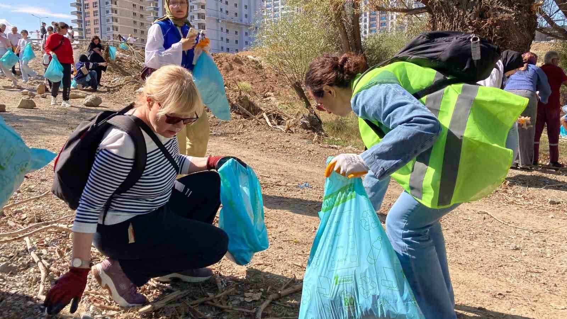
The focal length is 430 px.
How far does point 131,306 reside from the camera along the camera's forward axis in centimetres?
220

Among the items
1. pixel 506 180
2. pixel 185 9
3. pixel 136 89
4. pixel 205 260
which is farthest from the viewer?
pixel 136 89

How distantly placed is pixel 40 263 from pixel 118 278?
70 cm

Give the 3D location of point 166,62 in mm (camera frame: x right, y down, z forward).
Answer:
(-916, -757, 3400)

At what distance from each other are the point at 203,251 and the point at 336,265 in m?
0.70

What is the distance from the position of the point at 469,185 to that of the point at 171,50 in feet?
8.25

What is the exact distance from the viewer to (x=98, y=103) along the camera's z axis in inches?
378

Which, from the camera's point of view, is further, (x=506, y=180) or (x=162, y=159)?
(x=506, y=180)

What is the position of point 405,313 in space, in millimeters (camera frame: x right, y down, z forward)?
(491, 620, 1749)

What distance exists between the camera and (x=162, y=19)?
360 cm

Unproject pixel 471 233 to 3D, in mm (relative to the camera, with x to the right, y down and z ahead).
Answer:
(1706, 672, 3941)

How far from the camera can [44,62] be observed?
9.56 meters

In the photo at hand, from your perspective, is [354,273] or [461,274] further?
[461,274]

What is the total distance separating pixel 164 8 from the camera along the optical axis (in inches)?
139

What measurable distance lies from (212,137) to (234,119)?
1.25m

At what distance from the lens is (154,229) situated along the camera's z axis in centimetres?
206

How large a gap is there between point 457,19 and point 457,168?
6.78 m

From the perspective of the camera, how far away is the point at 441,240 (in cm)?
216

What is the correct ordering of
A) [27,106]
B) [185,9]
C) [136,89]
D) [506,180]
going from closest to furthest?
[185,9]
[506,180]
[27,106]
[136,89]

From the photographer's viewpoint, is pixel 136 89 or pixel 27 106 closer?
pixel 27 106

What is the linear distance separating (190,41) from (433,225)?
2377mm

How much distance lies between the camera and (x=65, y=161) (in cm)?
185

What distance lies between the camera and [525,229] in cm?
416
